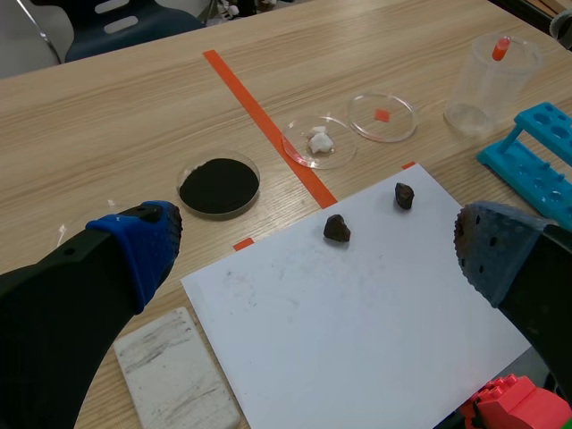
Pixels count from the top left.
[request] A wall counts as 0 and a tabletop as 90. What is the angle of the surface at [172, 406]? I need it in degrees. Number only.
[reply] 90
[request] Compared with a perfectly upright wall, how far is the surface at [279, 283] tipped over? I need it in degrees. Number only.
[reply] 89
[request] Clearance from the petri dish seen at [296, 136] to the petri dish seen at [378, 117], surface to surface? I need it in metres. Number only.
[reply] 0.01
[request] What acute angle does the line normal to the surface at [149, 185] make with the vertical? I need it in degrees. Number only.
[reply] 0
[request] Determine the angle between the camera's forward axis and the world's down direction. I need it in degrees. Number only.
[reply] 35
